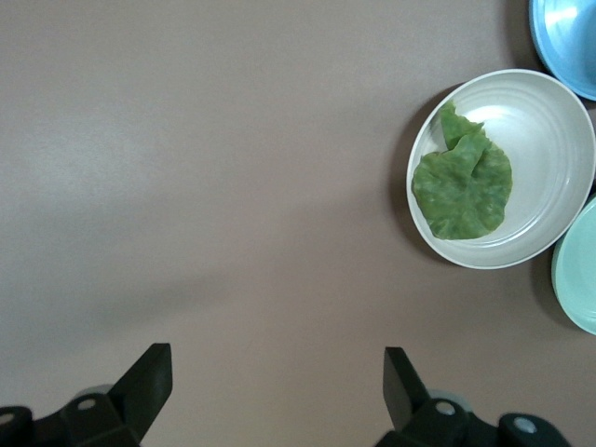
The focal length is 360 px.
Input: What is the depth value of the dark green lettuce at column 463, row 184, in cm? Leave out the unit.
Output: 36.4
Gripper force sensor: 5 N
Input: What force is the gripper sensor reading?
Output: The gripper force sensor reads 5 N.
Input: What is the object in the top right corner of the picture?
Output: It is a blue plate or shallow bowl, partly cut off by the edge.
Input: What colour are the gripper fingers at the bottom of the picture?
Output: Black
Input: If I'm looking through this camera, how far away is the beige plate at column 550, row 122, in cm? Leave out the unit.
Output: 36.2
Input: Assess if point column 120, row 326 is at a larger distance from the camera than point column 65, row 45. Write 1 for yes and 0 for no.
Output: 1
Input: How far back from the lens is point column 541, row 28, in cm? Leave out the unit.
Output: 34.1
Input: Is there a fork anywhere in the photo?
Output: No, there isn't.
